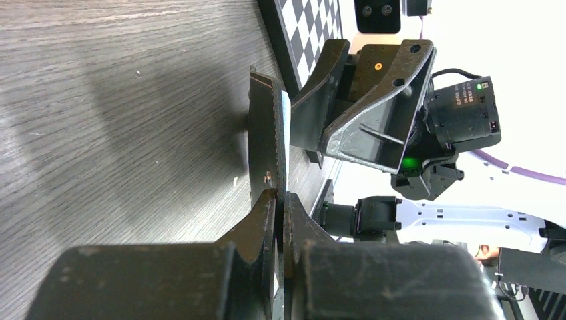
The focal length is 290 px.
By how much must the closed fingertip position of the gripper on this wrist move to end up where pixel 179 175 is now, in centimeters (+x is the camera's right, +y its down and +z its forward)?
(-6.7, -0.9, 4.6)

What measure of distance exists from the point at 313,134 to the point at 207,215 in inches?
4.21

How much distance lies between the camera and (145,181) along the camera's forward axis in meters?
0.17

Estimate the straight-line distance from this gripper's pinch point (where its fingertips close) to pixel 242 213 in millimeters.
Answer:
141

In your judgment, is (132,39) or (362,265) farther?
(132,39)

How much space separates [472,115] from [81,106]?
0.30 meters

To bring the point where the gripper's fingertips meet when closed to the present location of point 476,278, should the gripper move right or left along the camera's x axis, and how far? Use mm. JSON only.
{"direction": "right", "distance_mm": 25}

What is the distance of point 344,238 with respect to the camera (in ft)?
1.76

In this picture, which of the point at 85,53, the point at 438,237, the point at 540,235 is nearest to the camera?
the point at 85,53

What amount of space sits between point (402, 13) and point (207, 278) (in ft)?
0.88

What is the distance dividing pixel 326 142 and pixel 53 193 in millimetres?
133

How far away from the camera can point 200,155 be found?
0.21 metres

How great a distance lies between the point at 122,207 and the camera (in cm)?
15.5

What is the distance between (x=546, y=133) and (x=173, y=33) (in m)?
0.80

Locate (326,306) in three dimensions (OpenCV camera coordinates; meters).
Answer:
(0.004, 0.015, 0.030)

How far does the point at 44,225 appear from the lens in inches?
4.72

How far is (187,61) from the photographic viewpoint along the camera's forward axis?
198 mm

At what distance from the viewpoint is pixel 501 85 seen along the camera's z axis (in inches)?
24.04

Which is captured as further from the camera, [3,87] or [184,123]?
[184,123]

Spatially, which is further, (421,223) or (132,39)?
(421,223)

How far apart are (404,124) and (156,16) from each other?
18.1 cm

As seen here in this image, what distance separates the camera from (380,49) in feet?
0.78

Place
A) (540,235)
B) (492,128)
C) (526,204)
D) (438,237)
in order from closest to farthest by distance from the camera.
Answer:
(492,128) → (526,204) → (540,235) → (438,237)

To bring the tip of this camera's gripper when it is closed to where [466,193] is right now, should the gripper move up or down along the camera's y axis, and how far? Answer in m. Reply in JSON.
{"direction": "down", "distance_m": 0.023}

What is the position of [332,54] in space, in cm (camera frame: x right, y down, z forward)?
(4.2, -9.1, 24.5)

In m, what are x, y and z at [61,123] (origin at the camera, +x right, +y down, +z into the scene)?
(-0.097, -0.016, 0.124)

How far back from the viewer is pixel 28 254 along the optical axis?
0.12m
